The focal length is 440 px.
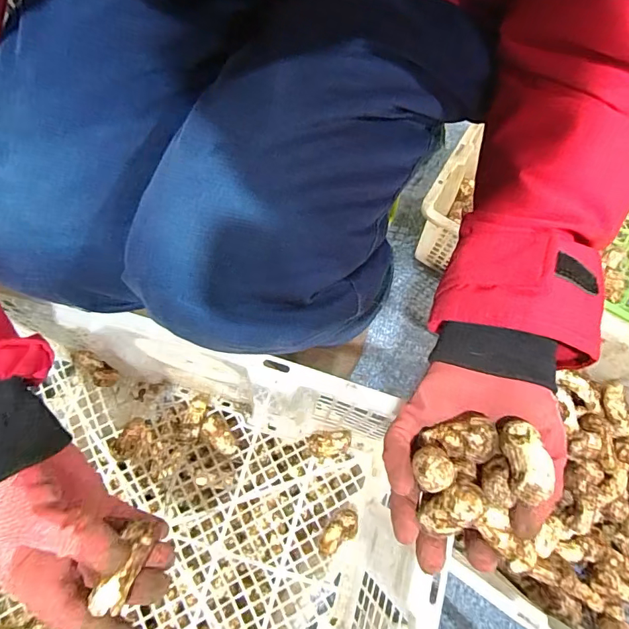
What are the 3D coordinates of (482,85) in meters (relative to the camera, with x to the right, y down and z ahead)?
(0.118, -0.161, 0.311)

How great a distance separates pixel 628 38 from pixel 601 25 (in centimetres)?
1.7

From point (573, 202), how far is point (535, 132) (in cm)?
5.1

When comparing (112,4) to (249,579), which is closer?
(112,4)

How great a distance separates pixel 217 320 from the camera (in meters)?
0.235

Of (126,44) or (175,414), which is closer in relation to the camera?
(126,44)

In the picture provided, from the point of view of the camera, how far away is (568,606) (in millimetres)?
558

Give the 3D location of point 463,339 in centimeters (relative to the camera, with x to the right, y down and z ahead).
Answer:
(9.8, 1.7, 29.2)

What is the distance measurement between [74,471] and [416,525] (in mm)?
232

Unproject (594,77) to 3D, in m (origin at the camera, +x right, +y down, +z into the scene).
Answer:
(0.166, -0.141, 0.264)

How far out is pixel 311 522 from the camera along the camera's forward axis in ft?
1.494

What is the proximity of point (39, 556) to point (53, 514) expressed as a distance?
1.25 inches

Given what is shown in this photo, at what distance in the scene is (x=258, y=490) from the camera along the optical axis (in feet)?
1.526

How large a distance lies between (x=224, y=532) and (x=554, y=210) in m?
0.416

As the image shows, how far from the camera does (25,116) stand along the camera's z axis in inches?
10.03

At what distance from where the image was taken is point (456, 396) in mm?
298

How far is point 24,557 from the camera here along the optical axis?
0.263m

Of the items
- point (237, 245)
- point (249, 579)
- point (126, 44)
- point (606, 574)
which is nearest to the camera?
point (237, 245)

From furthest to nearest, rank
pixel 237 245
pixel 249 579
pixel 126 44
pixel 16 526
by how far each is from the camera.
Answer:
1. pixel 249 579
2. pixel 126 44
3. pixel 16 526
4. pixel 237 245

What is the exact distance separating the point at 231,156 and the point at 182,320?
0.090 metres

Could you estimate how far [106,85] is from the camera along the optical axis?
26.8cm

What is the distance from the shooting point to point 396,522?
10.81 inches

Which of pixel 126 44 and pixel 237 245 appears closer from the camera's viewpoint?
pixel 237 245
